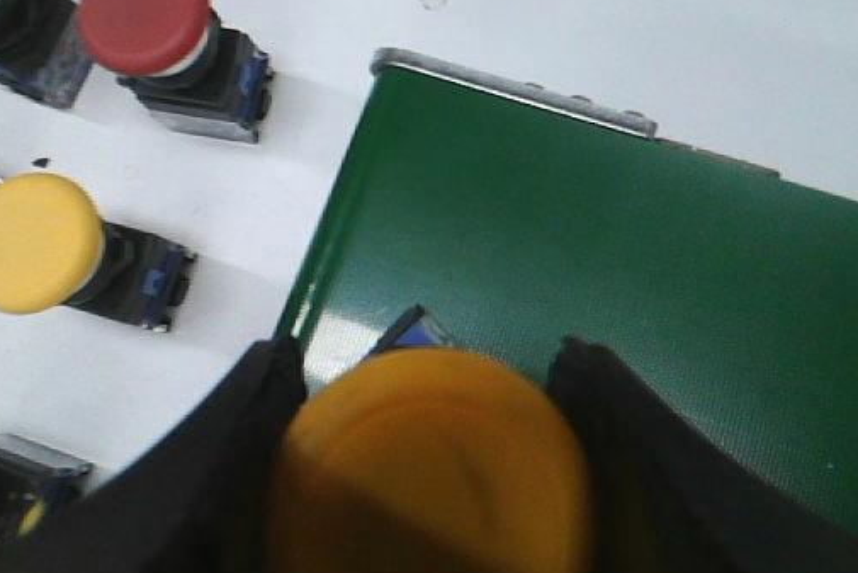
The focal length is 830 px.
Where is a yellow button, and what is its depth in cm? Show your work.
Position in the image: (29, 245)
Edges: (10, 181), (51, 305)
Size in pixels = sqrt((51 - 10)^2 + (305 - 181)^2) = 131 px
Physical size: about 3.5 cm
Distance = focal length * physical size / size in pixels = 830 * 3.5 / 131 = 22.2 cm
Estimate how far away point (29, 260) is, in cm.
21.8
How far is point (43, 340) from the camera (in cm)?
28.8
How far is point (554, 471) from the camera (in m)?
0.10
